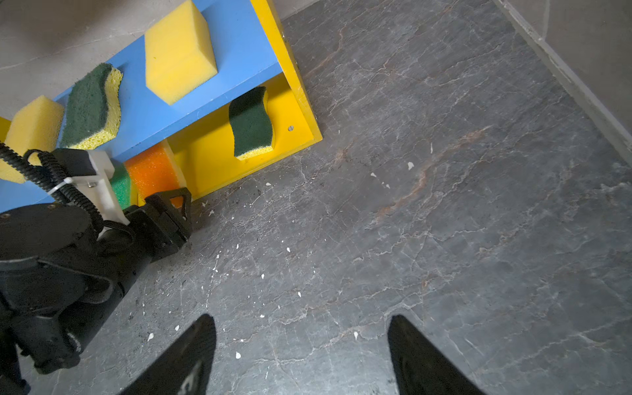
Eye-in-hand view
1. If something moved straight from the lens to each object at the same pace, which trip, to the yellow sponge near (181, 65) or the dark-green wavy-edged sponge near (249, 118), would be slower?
The dark-green wavy-edged sponge.
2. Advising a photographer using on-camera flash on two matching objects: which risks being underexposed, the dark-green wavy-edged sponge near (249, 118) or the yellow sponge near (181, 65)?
The dark-green wavy-edged sponge.
